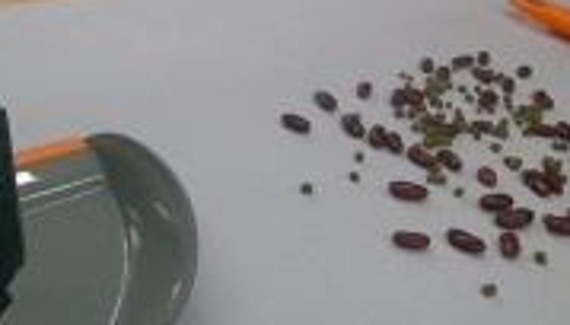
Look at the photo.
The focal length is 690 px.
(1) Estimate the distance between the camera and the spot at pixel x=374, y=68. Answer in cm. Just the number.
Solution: 40.8
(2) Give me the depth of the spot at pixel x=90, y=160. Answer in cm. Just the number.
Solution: 28.1
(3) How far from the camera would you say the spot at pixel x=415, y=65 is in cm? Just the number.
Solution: 42.1
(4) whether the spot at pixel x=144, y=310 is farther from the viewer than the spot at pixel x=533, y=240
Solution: no
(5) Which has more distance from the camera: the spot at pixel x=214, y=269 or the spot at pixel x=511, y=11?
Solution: spot at pixel x=511, y=11
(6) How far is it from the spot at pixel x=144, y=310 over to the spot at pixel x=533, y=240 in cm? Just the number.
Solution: 16.1
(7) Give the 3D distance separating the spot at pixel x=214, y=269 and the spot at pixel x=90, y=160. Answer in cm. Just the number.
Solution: 7.4
